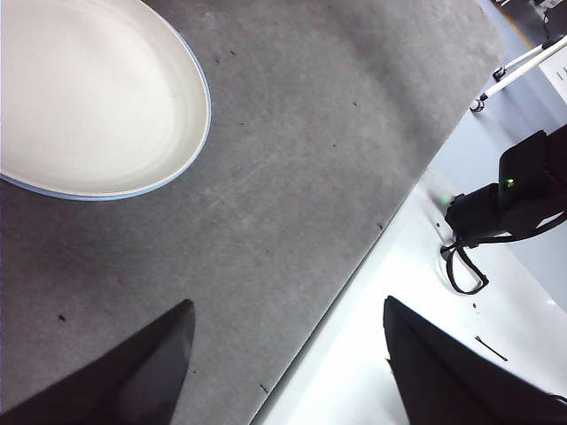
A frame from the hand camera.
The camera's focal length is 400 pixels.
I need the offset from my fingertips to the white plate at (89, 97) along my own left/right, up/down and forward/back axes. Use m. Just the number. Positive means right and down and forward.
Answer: -0.160, -0.044, +0.227
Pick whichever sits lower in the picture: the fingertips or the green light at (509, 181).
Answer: the fingertips
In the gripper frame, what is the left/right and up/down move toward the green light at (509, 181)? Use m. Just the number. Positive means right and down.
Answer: +0.240, +0.052
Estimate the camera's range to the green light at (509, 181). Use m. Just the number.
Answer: 0.444
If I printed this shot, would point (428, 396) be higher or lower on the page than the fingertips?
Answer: lower
